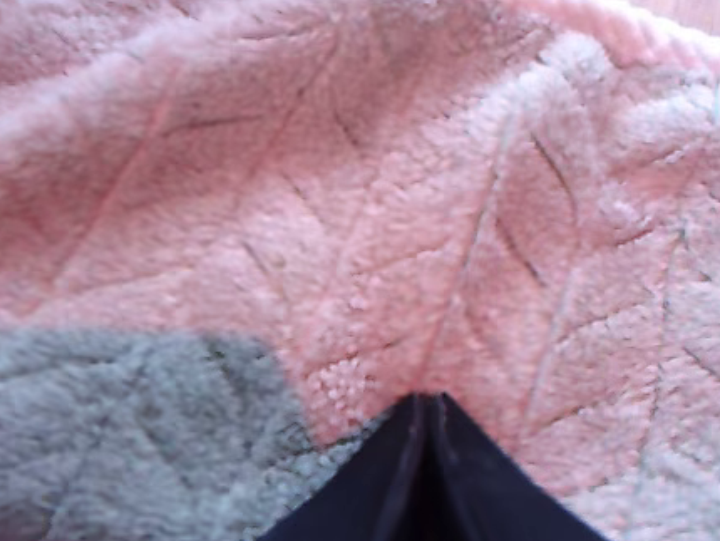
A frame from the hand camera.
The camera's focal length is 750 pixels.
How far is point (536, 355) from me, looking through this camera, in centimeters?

Roughly 13.2cm.

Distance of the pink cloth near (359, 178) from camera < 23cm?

Yep.

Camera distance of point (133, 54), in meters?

Roughly 0.144m.

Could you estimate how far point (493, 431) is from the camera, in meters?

Roughly 0.127m.

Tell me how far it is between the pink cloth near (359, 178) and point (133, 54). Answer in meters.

Roughly 0.048m.

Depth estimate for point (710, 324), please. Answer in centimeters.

Roughly 13.6cm.

